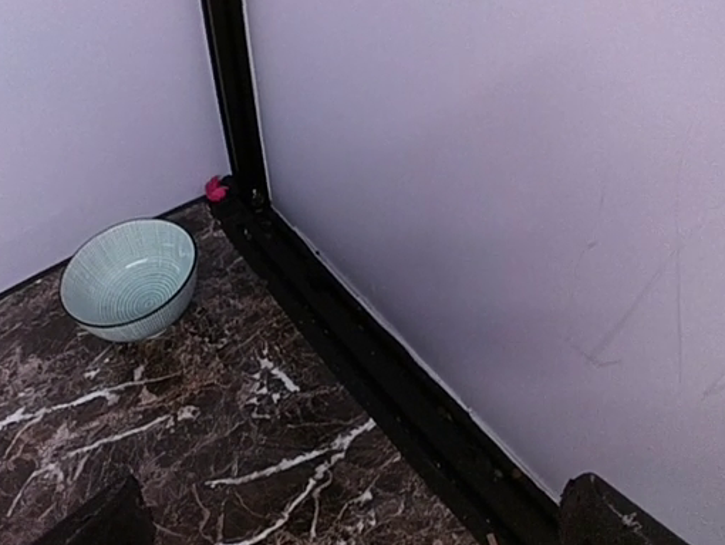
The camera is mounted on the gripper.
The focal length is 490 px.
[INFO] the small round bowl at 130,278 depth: 369 mm
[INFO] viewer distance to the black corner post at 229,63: 416 mm
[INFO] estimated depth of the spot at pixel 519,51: 192 mm
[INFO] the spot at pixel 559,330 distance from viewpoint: 246 mm
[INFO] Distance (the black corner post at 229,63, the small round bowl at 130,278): 217 mm
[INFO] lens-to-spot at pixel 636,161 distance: 168 mm
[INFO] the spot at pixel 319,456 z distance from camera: 297 mm
